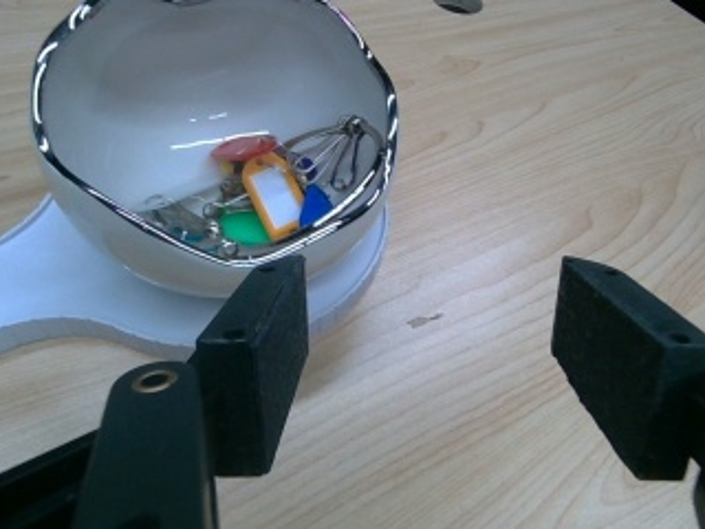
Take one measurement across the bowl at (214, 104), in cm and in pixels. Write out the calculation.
True size ≈ 12.0 cm
Edge pixels: (38, 148), (395, 148)
Size in pixels = 395 - 38 = 357 px
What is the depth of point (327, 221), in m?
0.174
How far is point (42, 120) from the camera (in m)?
0.150
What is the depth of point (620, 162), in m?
0.340
